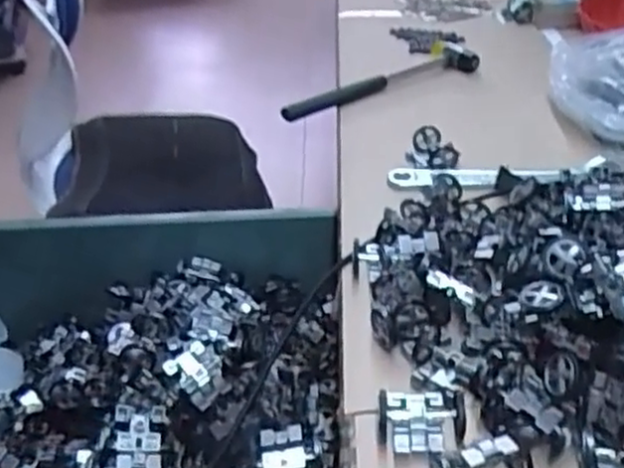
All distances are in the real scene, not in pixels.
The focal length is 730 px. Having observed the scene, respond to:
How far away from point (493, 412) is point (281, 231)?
36.4 cm

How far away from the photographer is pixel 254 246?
2.466ft

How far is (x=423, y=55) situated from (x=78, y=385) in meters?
0.544

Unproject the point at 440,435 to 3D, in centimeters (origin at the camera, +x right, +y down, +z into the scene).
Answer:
(7.2, 11.1, 40.8)

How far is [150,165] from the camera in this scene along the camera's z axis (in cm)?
118.2

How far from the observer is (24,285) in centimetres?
77.8

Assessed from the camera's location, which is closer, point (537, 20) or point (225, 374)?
point (225, 374)

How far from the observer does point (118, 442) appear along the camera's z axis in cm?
51.8

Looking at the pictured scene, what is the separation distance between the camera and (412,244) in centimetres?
50.0

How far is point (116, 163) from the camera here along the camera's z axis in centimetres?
118.9

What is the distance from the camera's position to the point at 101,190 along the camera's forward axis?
1.175 metres

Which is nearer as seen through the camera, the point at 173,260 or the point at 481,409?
the point at 481,409

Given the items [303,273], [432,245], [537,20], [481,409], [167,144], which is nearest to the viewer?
[481,409]

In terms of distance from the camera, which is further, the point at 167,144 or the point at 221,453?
the point at 167,144

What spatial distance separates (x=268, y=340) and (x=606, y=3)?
0.652 metres

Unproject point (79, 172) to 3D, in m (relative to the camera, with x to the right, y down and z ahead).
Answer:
(-0.364, -0.099, 1.193)

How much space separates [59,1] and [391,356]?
83.7cm

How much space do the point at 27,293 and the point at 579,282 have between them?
0.575 m

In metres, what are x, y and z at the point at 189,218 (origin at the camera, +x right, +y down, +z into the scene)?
(-0.121, -0.017, 0.746)

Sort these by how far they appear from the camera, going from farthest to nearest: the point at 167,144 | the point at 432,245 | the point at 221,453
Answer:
1. the point at 167,144
2. the point at 221,453
3. the point at 432,245

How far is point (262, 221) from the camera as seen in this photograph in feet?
2.431

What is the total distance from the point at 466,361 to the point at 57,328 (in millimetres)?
492

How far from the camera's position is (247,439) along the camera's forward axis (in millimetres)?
548
